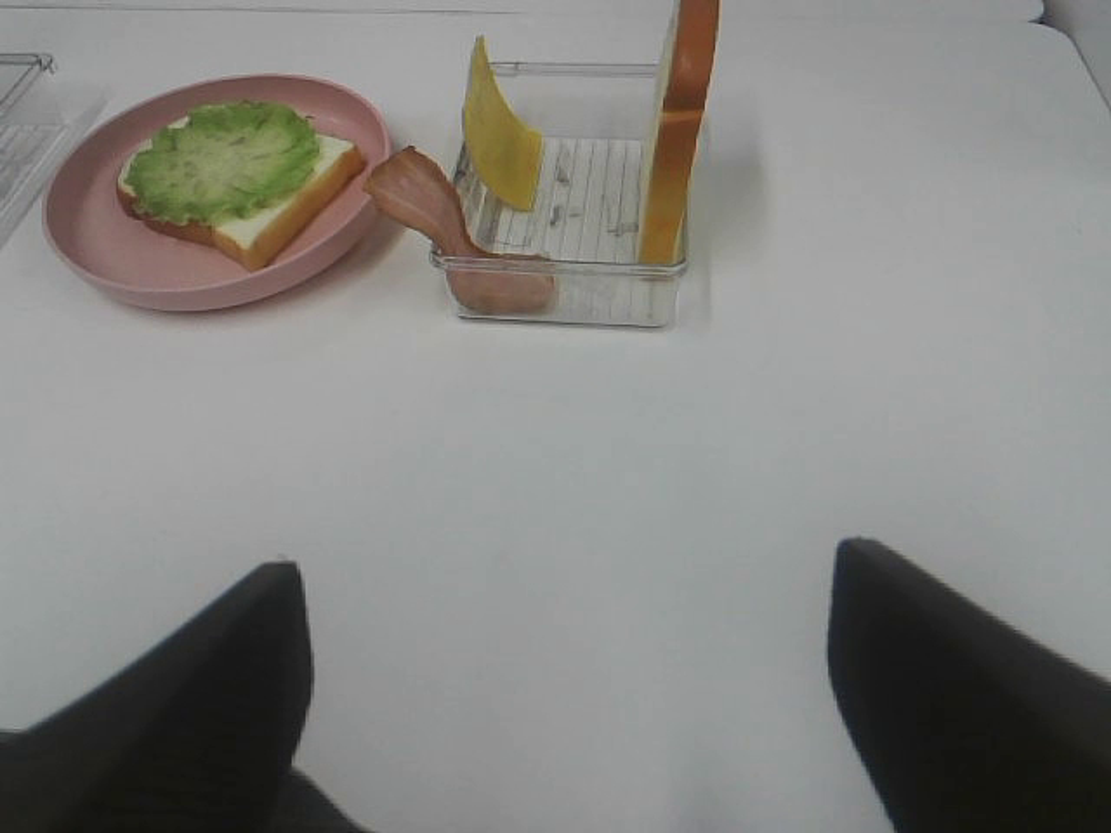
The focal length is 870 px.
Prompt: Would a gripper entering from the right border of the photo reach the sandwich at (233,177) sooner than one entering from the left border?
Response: No.

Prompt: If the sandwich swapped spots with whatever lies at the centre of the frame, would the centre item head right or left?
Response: Left.

